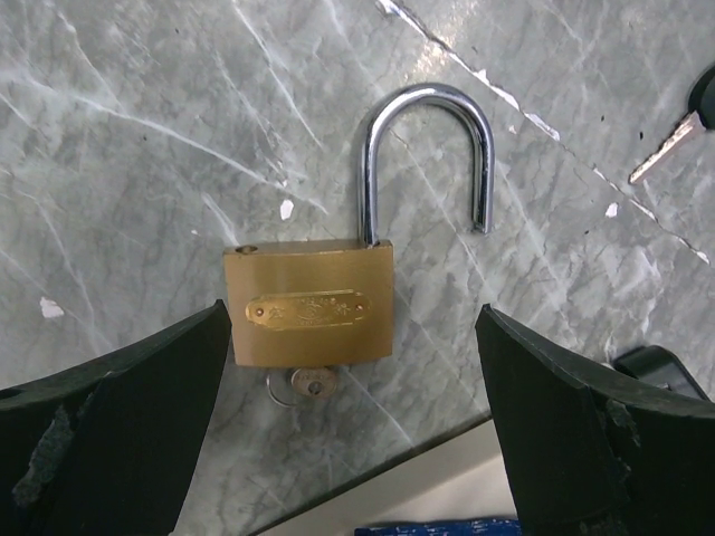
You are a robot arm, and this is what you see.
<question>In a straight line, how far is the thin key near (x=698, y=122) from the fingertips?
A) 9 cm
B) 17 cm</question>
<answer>B</answer>
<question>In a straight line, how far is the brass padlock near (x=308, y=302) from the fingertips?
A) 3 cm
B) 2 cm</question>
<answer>A</answer>
